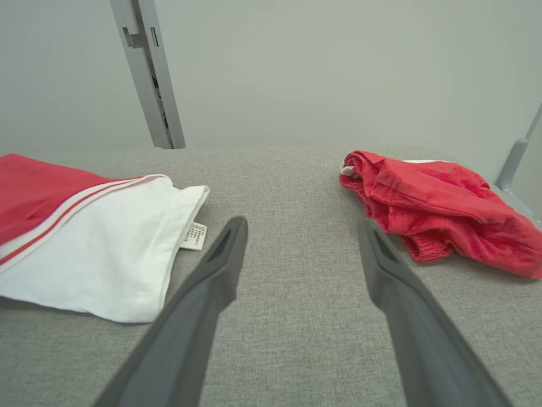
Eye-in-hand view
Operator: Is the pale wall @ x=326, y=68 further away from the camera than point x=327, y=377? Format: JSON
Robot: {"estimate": true}
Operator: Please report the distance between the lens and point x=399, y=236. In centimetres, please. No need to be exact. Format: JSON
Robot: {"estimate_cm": 24}
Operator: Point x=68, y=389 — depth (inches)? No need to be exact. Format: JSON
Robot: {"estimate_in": 6}
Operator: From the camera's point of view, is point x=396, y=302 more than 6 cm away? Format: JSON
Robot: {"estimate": true}
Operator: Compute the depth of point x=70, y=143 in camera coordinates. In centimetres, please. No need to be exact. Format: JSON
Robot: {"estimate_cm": 71}
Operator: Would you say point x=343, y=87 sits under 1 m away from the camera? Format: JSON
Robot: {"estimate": true}
